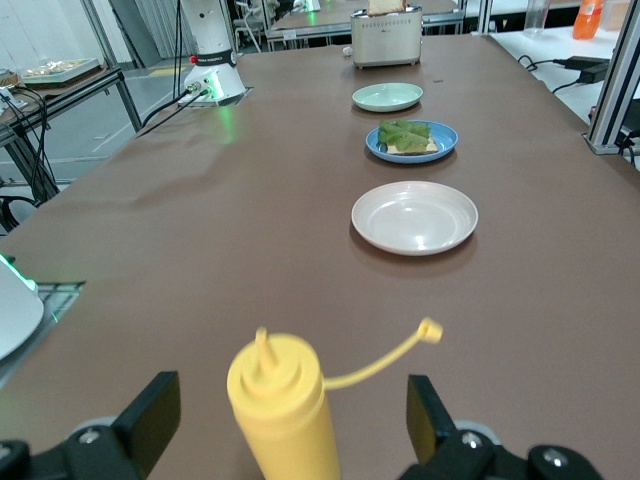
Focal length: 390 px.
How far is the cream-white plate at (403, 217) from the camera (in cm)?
60.8
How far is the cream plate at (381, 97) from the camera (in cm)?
111.8
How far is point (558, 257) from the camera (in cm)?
53.8
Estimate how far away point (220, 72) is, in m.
1.257
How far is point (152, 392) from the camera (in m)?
0.131
